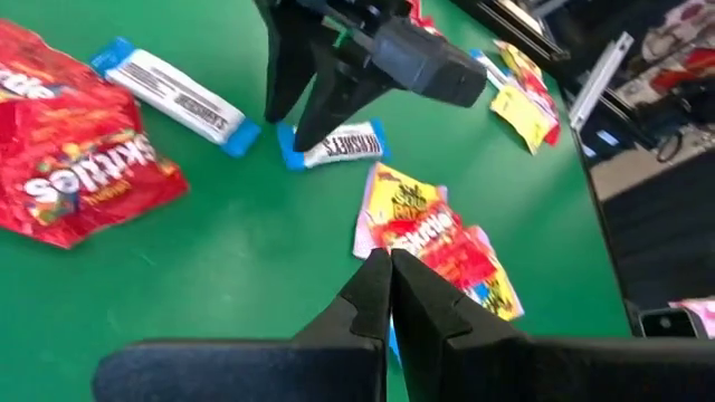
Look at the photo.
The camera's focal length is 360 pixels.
Prompt: closest to cam between point (165, 91) and point (692, 77)?
Response: Point (165, 91).

Prompt: Camera-to-point (474, 30) range? Measure in cm.
Response: 52.0 cm.

Prompt: Between point (406, 24) and point (555, 74), what's the distance? Measure in cm.
Response: 57.1 cm.

Prompt: Point (352, 131) farther than point (406, 24) by? Measure in cm.
Response: 13.5 cm.

Prompt: If you measured straight from point (352, 131) to point (470, 118) with a ruler, what would you get? Measure in cm.
Response: 17.8 cm.

Prompt: Which is closer: point (555, 74), point (470, 118)?
Response: Point (470, 118).

